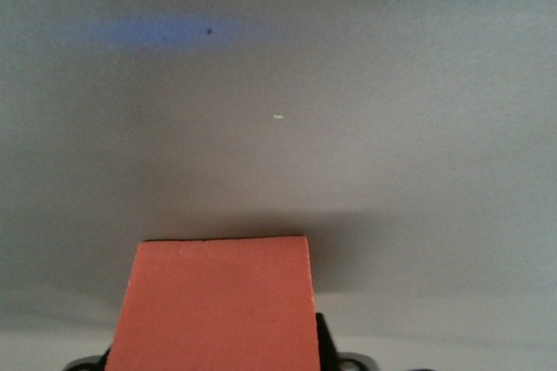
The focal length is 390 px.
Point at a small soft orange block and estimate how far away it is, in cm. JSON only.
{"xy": [216, 331], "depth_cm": 12.1}
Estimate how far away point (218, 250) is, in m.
0.15
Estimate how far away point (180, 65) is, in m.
0.11
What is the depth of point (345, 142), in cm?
12.1
